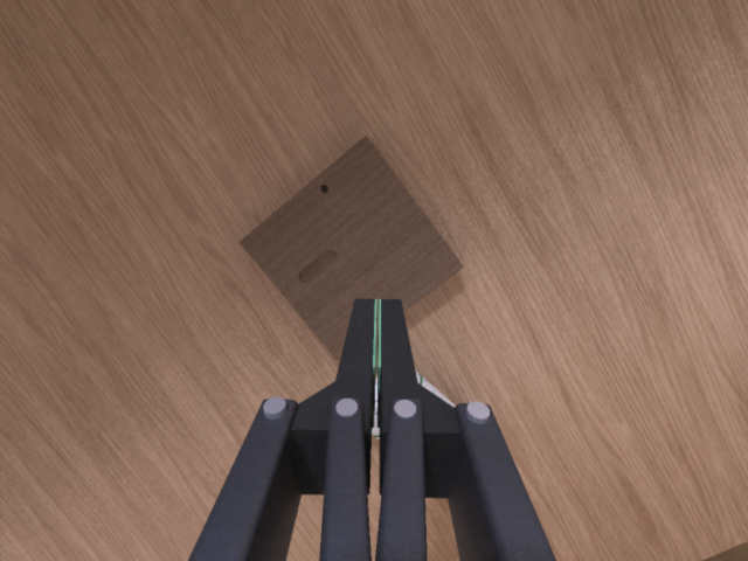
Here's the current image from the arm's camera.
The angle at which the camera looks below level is 80°.
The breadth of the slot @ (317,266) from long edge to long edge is 11 millimeters.
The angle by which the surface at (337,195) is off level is 0°.
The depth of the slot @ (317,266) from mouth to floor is 4 millimeters.
